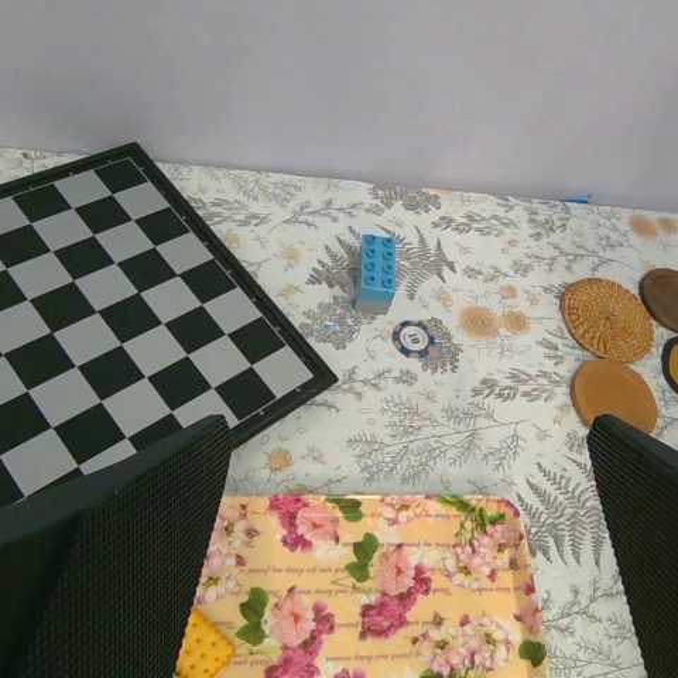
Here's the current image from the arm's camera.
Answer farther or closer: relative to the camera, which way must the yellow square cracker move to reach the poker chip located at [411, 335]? Farther.
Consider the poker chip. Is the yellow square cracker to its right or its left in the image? Left.
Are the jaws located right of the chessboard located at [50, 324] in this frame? Yes.
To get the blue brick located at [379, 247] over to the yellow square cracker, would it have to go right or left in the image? Left.
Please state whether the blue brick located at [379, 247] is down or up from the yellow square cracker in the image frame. Up.
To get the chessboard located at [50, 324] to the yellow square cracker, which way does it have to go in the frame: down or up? Down.
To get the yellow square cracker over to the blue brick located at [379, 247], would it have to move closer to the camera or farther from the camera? Farther.
